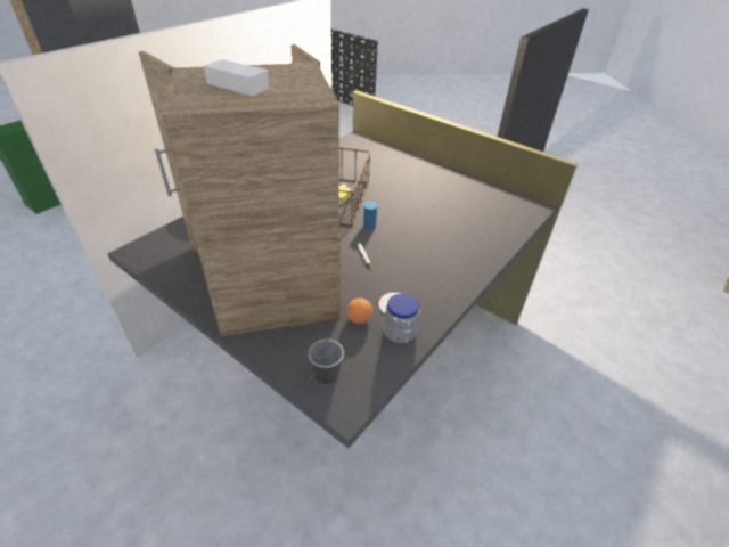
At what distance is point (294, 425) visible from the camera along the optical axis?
1649 millimetres

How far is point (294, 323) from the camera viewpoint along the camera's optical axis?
3.859 ft

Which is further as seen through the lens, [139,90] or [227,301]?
[139,90]

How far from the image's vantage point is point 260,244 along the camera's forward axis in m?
0.99

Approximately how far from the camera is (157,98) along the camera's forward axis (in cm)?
106.1

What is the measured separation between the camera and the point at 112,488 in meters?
1.46

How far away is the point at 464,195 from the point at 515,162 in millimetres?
215

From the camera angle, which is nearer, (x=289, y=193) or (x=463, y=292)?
(x=289, y=193)

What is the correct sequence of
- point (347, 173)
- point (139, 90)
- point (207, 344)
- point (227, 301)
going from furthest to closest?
point (207, 344)
point (347, 173)
point (139, 90)
point (227, 301)

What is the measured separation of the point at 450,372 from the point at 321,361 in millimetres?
913

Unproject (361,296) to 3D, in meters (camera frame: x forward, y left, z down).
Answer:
(1.267, 0.008, 0.065)

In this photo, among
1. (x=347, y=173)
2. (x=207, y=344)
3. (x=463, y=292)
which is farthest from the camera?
(x=207, y=344)

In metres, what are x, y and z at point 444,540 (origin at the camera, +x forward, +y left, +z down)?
(1.382, -0.242, 0.806)

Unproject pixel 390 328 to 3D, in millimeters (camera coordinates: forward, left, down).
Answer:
(1123, -63, 135)

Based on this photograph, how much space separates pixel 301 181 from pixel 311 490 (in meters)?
1.05

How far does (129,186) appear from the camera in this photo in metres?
1.50

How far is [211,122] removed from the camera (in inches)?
31.37

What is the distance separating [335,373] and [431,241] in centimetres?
61.7

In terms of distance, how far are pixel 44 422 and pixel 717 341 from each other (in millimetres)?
2729

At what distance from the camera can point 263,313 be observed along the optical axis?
1.13 meters

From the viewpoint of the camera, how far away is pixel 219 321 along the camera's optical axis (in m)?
1.11

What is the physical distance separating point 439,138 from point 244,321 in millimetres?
1109
